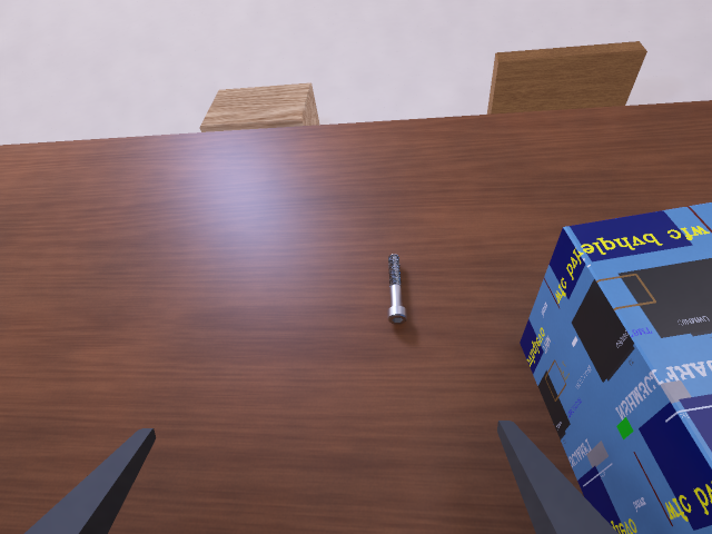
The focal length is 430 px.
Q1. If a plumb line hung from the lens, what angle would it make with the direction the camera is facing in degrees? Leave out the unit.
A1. 40

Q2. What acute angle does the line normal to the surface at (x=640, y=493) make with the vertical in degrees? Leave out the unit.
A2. 90

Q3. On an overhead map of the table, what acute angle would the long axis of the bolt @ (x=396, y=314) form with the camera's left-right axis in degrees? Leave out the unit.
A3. 90

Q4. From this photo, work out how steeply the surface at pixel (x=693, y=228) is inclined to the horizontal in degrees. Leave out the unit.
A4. 0

